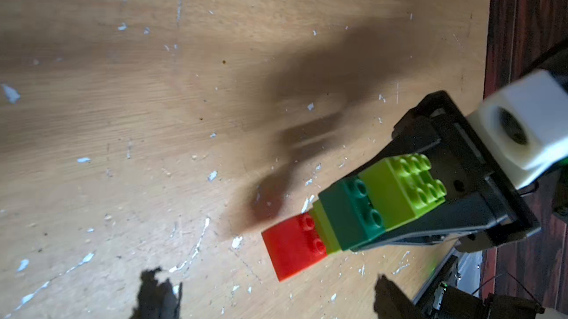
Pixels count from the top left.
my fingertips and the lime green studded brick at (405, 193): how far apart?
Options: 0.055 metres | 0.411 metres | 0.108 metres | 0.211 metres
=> 0.108 metres
